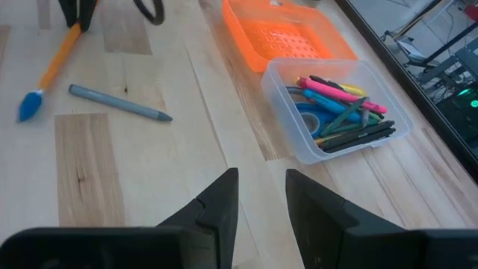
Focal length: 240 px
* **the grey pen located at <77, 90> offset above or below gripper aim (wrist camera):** Up by 0.8 inches.
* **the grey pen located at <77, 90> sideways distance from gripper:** Left by 5.9 inches.
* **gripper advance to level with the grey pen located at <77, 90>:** 4.3 inches.
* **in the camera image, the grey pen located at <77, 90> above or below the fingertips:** Above.
